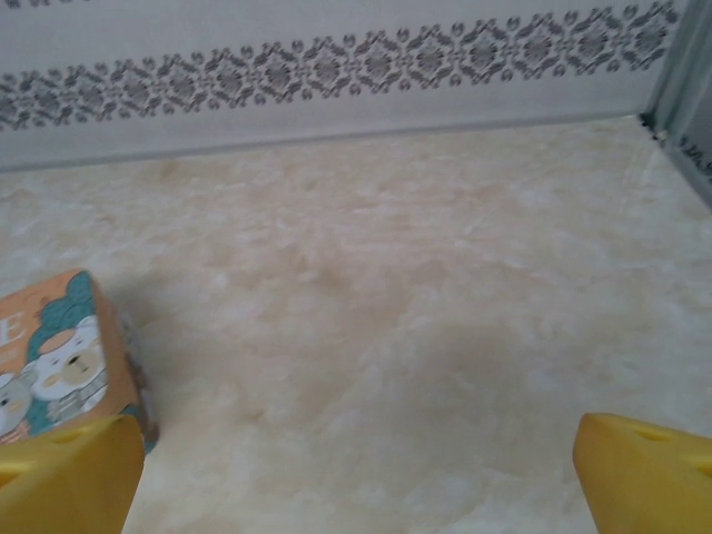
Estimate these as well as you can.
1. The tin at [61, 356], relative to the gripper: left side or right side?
Left.
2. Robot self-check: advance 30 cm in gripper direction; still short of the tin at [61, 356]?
nope
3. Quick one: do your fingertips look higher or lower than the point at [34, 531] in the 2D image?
Higher.
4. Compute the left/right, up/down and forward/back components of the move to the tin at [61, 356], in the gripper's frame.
18.0 cm to the left, 8.9 cm down, 14.7 cm forward.
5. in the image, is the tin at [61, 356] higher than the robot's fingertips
Yep.
